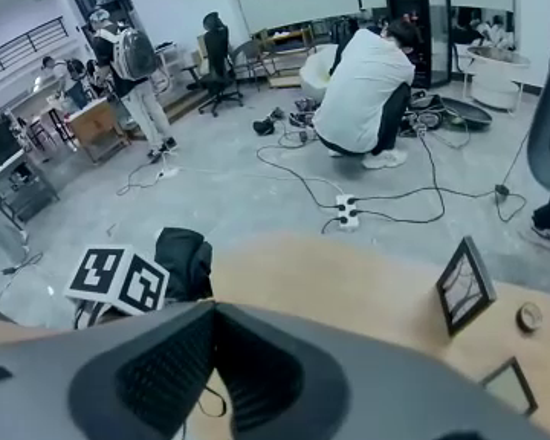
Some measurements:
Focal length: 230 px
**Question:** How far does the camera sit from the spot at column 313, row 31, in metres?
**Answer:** Depth: 2.566 metres.

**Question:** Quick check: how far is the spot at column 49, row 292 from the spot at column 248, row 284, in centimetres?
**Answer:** That's roughly 164.6 centimetres.

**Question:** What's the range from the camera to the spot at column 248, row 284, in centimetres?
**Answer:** It's 52.8 centimetres away.

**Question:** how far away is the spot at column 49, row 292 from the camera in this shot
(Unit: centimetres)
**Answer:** About 112.1 centimetres from the camera.

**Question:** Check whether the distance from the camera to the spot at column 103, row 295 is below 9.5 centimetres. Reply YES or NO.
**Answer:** NO

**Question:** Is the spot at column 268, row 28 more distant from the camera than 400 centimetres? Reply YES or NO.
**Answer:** NO

